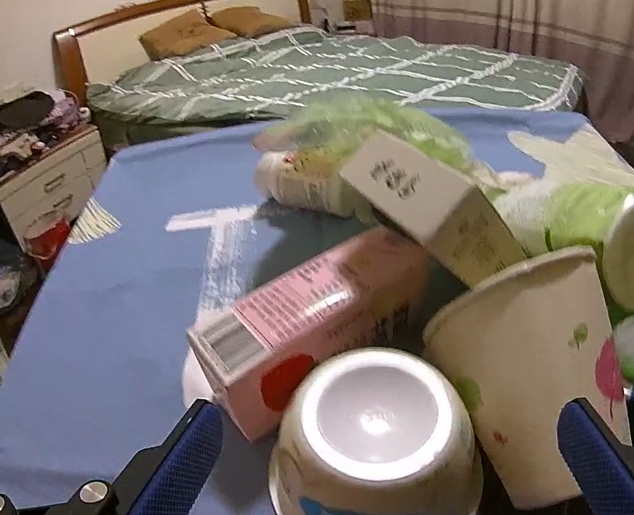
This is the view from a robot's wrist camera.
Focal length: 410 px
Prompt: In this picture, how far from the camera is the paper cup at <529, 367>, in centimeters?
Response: around 12.1 cm

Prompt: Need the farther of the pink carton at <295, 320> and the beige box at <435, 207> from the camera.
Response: the pink carton

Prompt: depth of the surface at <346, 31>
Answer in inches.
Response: around 121.2 in

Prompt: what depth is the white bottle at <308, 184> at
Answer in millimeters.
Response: around 306 mm

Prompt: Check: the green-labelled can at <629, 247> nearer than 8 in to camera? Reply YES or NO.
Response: YES

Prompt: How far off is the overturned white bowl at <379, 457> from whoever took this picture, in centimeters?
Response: around 11.5 cm

